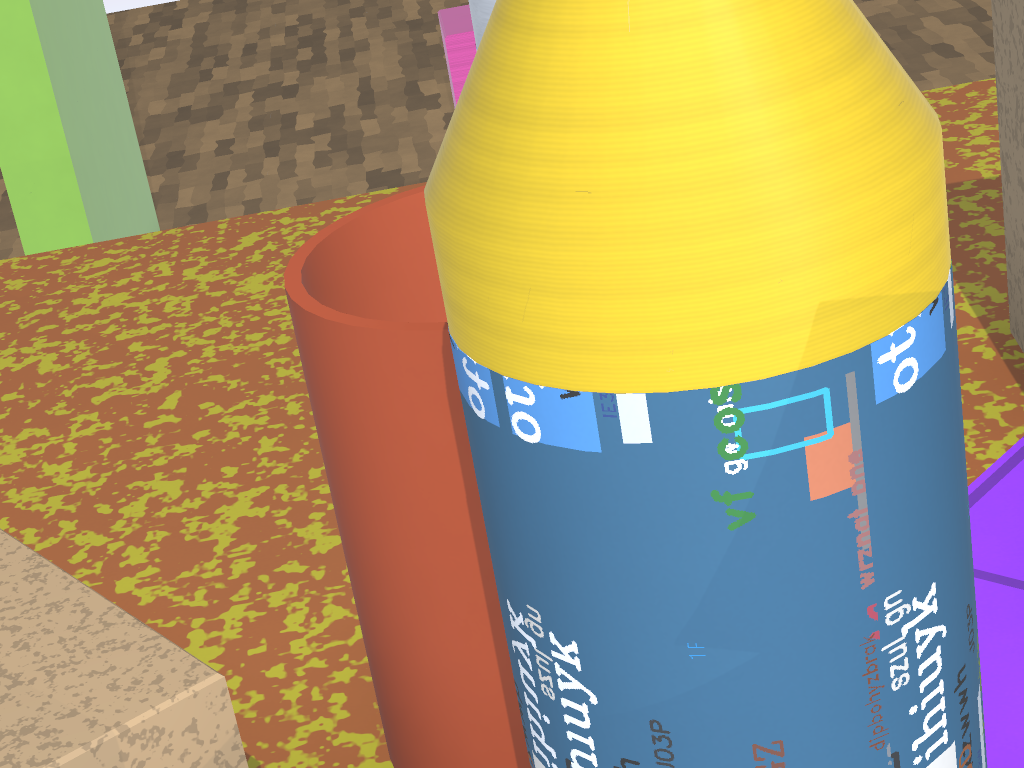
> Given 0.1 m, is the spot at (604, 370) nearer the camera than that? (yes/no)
No.
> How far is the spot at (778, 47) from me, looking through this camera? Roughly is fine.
Around 0.24 m.
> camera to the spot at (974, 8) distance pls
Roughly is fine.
Roughly 3.52 m from the viewpoint.
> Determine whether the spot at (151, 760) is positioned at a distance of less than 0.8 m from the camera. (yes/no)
Yes.
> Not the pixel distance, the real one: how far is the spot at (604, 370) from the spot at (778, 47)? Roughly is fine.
It's about 0.04 m.
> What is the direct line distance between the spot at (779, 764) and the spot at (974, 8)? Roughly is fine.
It comes to 3.43 m.
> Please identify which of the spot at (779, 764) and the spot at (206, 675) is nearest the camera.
The spot at (779, 764).
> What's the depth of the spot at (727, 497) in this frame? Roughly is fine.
Roughly 0.25 m.
